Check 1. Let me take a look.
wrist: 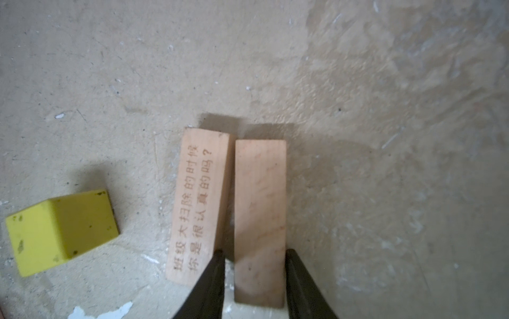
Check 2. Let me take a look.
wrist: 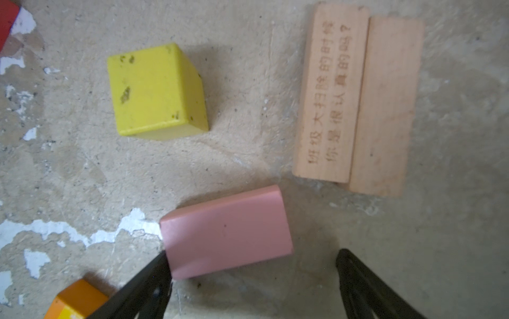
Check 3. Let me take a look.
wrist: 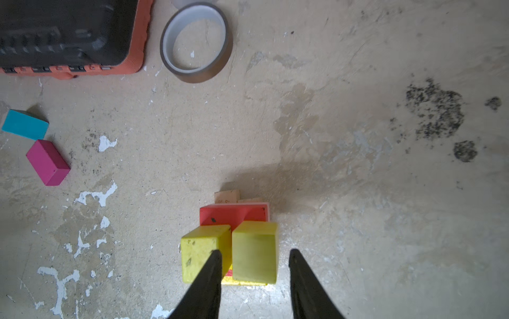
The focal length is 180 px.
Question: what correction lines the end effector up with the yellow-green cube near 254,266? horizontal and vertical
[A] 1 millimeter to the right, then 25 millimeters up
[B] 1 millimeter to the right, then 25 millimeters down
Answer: [B]

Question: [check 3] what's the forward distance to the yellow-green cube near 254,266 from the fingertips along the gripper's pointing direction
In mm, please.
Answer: 14 millimeters

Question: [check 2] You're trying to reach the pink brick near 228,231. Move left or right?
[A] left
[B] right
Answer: [A]

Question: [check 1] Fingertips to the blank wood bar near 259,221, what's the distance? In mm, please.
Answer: 25 millimeters

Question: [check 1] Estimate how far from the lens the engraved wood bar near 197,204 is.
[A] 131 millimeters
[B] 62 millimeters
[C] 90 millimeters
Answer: [C]

